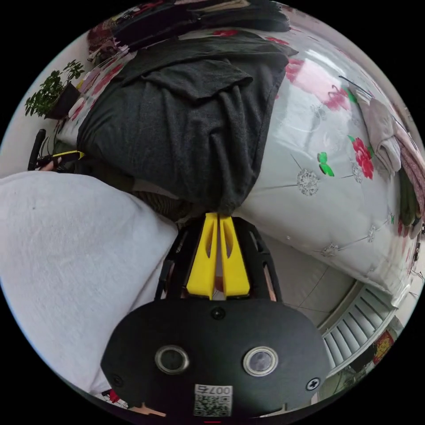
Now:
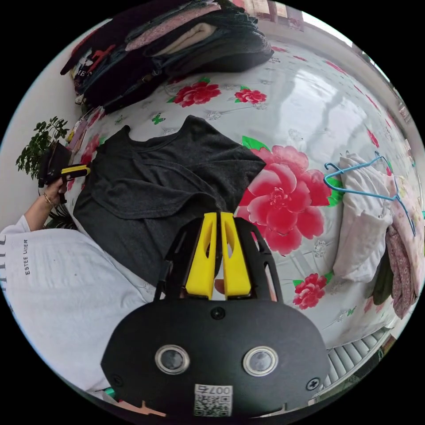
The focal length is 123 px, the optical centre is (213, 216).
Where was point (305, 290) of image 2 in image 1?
[360, 152]
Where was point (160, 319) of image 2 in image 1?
on the gripper
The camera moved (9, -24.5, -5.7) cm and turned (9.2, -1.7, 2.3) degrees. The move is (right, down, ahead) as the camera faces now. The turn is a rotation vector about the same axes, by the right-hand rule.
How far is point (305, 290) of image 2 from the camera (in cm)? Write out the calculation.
Match in image 1: (360, 152)
Lens distortion: too large to triangulate
Depth by eye: about 16.8 cm
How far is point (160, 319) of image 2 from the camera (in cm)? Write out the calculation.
Match in image 1: it moves with the camera, so can't triangulate
Depth by eye: about 4.0 cm
